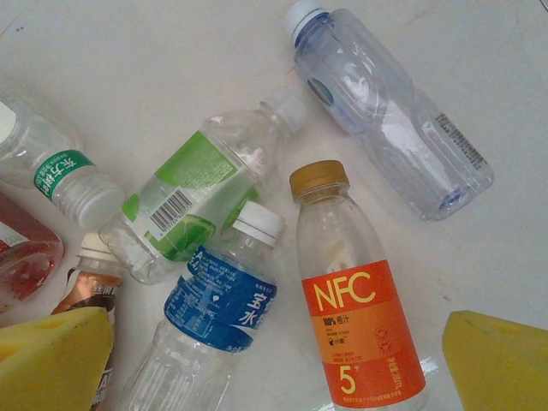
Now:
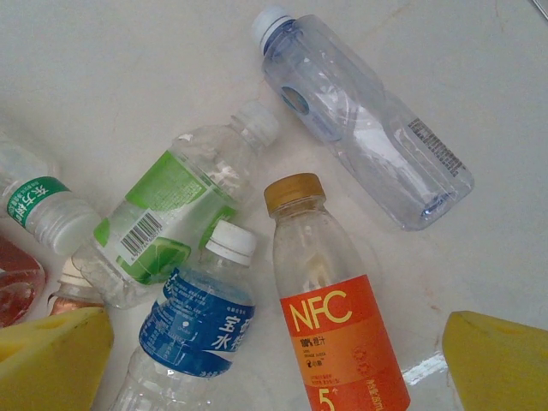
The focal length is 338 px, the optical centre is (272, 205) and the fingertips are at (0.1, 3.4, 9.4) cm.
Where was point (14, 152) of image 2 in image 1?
[43, 124]
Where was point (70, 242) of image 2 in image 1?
[96, 216]
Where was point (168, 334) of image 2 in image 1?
[197, 307]
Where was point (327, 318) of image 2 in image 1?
[352, 298]
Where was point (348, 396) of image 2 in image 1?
[369, 373]
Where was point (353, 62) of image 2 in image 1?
[382, 58]
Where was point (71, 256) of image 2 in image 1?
[97, 230]
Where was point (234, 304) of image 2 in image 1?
[261, 282]
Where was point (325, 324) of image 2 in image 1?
[350, 303]
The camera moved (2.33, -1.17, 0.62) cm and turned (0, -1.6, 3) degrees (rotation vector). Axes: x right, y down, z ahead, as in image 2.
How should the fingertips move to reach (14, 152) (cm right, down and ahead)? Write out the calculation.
In image 1: (43, 124)
Lens distortion: small
With the camera's turn undone = (43, 124) rotated by (0, 1.6, -3) degrees = (53, 137)
Parallax in x = 53 - 14 = 39 px
Pixels from centre = 53 - 272 = -219 px
Depth = (focal length * move right - pixels from centre * move ahead) / parallax = (338 * 2.33 - (-219) * 0.62) / 39 = (787.54 - (-135.78)) / 39 = 923.32 / 39 = 23.7 cm
Right of the camera ≈ -18.4 cm
Down from the camera ≈ -3.8 cm
Offset = (right, down, depth) - fingertips = (-18.4, -3.8, 23.7) - (0.1, 3.4, 9.4) = (-18.5, -7.2, 14.3) cm
Would the fingertips close on that exact spot? no
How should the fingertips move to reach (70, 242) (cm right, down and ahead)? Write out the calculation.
In image 1: (96, 216)
Lens distortion: small
With the camera's turn undone = (96, 216) rotated by (0, 1.6, -3) degrees = (109, 225)
Parallax in x = 109 - 70 = 39 px
Pixels from centre = 109 - 272 = -163 px
Depth = (focal length * move right - pixels from centre * move ahead) / parallax = (338 * 2.33 - (-163) * 0.62) / 39 = (787.54 - (-101.06)) / 39 = 888.6 / 39 = 22.8 cm
Right of the camera ≈ -13.8 cm
Down from the camera ≈ 2.5 cm
Offset = (right, down, depth) - fingertips = (-13.8, 2.5, 22.8) - (0.1, 3.4, 9.4) = (-13.9, -0.9, 13.4) cm
Would the fingertips close on that exact spot? no
